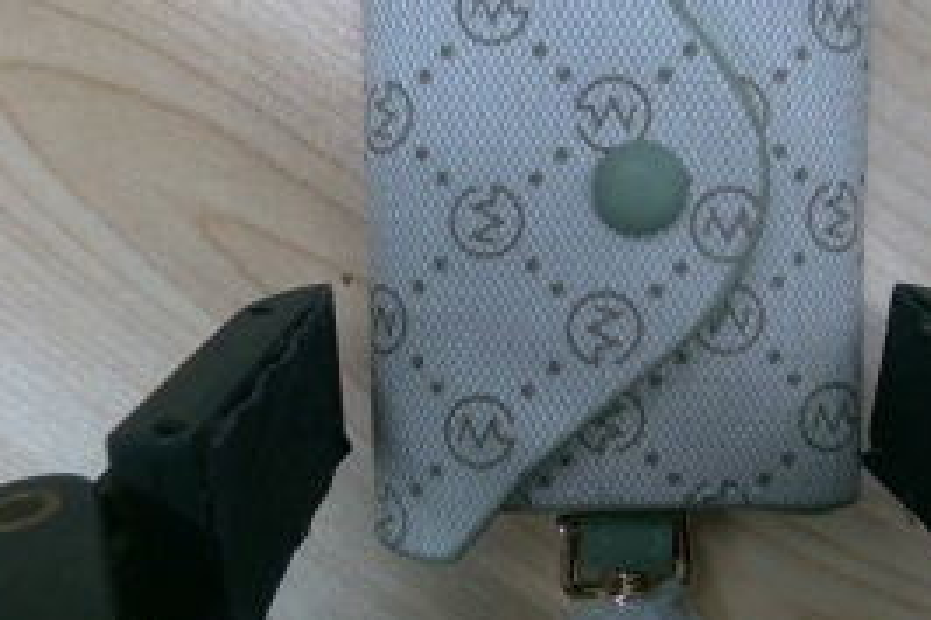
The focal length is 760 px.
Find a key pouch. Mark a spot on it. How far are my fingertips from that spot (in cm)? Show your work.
Where the fingertips would meet: at (604, 324), depth ≈ 11.2 cm
Key pouch: at (617, 190), depth ≈ 8.8 cm
Forward = object depth − fingertip depth = 8.8 − 11.2 = -2.4 cm
Right of the fingertips ≈ 0.0 cm
Down from the fingertips ≈ -1.7 cm
Distance = √(forward² + right² + down²) = √((-2.4)² + 0.0² + (-1.7)²) = 2.9 cm
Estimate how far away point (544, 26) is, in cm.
8.4
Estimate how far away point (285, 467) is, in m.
0.078
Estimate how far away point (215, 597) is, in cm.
6.6
